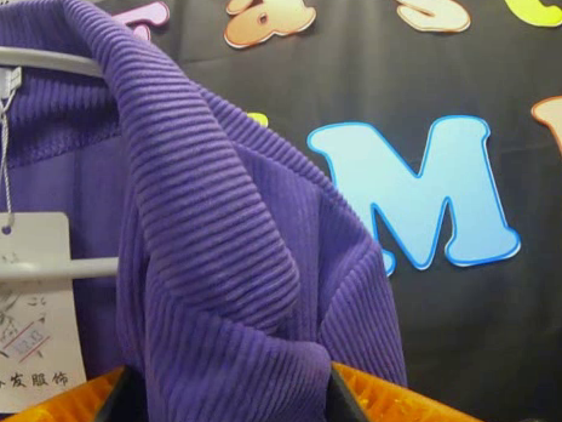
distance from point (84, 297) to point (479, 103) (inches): 29.3
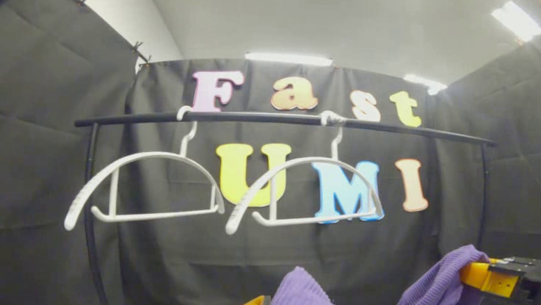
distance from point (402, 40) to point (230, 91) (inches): 79.2
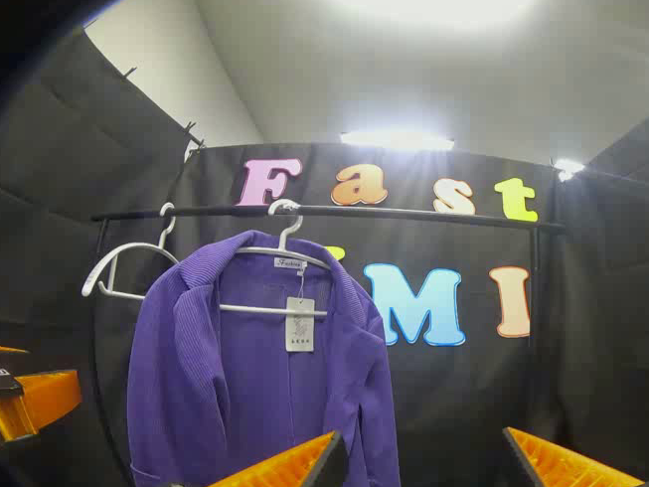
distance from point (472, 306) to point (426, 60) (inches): 79.7
